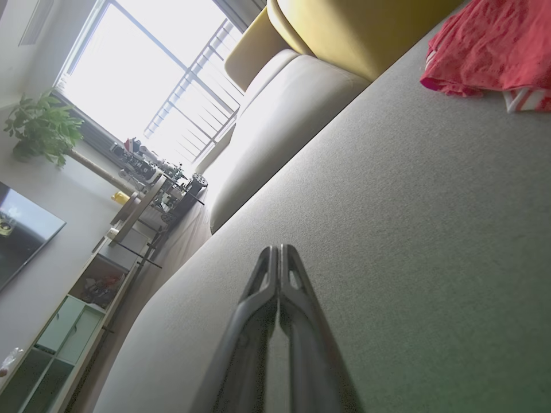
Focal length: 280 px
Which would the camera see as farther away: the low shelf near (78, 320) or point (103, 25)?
point (103, 25)

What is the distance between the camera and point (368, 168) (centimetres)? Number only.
27.8

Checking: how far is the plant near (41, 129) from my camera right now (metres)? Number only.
3.134

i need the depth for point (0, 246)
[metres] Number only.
2.257

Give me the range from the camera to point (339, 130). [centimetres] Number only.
39.8

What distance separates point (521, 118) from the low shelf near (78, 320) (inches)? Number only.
104.3

